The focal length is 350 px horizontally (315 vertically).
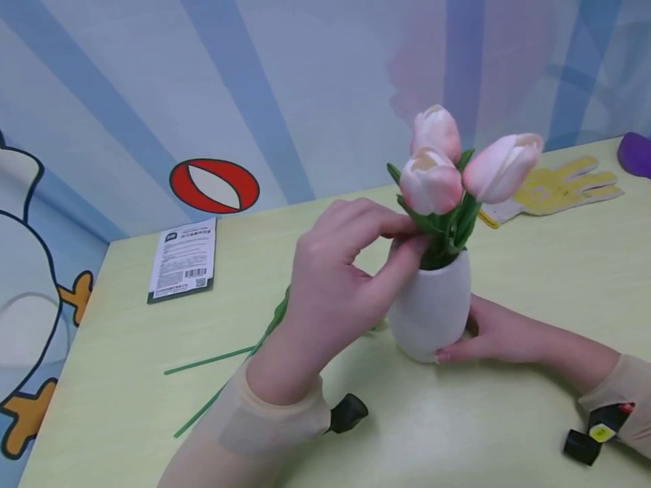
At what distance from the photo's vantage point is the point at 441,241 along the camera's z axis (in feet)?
0.828

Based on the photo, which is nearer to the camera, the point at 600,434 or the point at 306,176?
the point at 600,434

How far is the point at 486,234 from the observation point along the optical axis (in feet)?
1.713

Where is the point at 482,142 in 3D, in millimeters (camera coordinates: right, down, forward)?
(262, -186, 564)

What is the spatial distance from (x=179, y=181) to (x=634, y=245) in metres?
0.696

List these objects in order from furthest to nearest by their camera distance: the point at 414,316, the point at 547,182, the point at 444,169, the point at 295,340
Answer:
1. the point at 547,182
2. the point at 414,316
3. the point at 295,340
4. the point at 444,169

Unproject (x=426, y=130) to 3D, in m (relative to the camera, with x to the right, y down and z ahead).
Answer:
(0.064, -0.079, 0.216)

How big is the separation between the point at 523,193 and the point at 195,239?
22.43 inches

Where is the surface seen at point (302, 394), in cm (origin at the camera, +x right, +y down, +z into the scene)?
(-1.7, 12.9, 27.3)

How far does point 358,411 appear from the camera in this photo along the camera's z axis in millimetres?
314

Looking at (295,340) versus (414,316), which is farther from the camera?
(414,316)

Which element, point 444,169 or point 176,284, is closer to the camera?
point 444,169

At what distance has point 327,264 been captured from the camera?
0.228 m

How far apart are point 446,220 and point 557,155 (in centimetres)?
49.6

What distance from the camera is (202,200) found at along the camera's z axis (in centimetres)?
64.2

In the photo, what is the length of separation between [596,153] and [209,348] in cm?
71.8

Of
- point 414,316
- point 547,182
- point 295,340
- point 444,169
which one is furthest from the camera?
point 547,182

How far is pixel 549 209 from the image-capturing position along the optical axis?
0.523m

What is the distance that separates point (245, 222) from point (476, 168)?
517 millimetres

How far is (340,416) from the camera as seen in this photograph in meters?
0.308

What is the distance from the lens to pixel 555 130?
1.880 ft

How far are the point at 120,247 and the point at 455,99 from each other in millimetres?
655

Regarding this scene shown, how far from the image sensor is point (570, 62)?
0.486 metres
